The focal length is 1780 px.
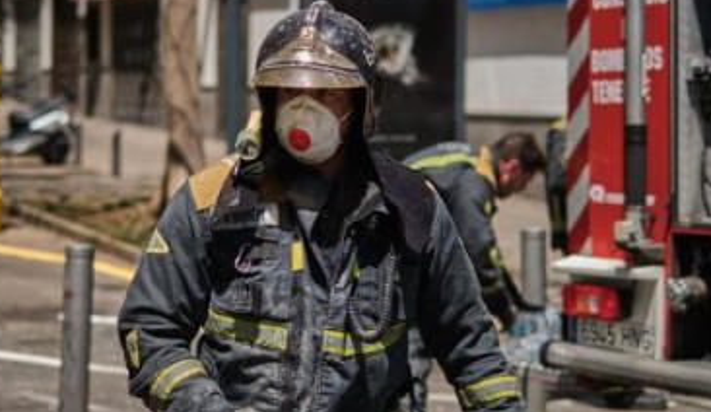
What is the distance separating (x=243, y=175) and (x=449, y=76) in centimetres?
732

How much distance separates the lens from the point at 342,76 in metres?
3.66

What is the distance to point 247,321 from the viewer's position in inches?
146

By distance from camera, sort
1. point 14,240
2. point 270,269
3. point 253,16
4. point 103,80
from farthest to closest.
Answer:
point 103,80
point 253,16
point 14,240
point 270,269

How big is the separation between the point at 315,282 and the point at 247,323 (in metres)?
0.17

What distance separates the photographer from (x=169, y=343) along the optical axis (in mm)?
3716

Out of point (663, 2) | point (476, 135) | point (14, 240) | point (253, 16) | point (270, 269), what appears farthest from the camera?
point (253, 16)

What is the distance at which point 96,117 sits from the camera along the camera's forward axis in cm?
3737

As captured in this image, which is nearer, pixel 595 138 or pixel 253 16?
pixel 595 138

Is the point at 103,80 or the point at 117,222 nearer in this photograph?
the point at 117,222

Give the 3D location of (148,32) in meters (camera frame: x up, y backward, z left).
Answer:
(3.37, -34.47, 4.01)

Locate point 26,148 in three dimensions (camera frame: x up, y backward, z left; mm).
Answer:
(851, -26302, 4882)

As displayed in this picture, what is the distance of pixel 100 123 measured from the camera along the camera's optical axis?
3612cm

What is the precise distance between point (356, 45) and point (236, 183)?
1.28 feet

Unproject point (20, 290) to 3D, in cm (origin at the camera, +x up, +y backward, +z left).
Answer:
(-63, -1328, 251)

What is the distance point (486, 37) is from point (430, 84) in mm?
11014

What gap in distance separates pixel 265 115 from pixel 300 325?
49 cm

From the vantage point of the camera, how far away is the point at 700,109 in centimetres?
675

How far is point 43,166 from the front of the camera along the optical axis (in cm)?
2628

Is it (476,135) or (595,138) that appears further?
(476,135)

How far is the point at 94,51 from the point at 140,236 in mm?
22391

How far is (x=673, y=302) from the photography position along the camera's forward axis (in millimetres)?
6676

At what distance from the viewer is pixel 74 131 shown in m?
26.8
